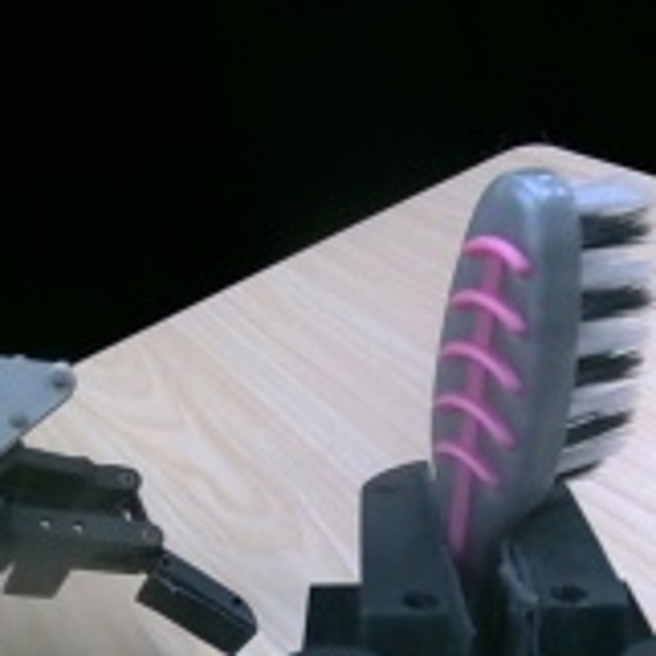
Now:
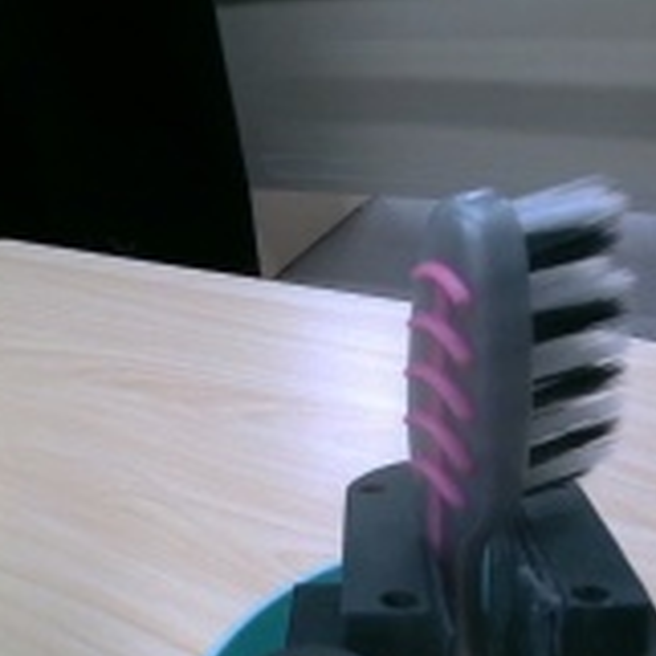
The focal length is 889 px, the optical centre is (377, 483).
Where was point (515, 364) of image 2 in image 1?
moved
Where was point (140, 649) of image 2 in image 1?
out of view
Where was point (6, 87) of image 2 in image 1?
out of view
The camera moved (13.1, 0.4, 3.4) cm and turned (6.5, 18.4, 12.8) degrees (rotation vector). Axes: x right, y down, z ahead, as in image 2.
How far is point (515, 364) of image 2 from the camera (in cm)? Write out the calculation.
In image 1: it moved, so can't triangulate
Estimated depth ≈ 8.0 cm
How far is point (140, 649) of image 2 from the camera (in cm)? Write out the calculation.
In image 1: out of view, so can't triangulate
Estimated depth ≈ 30.0 cm
